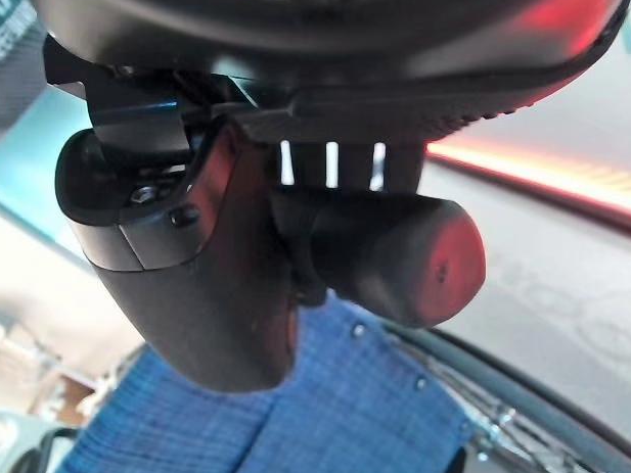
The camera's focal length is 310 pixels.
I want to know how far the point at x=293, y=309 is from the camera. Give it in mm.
87
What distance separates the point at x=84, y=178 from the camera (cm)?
6.2
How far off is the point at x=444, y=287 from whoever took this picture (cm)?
7.6
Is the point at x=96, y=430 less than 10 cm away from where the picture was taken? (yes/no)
no
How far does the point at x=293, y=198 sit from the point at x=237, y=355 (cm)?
4.5
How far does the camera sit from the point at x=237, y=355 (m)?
0.072
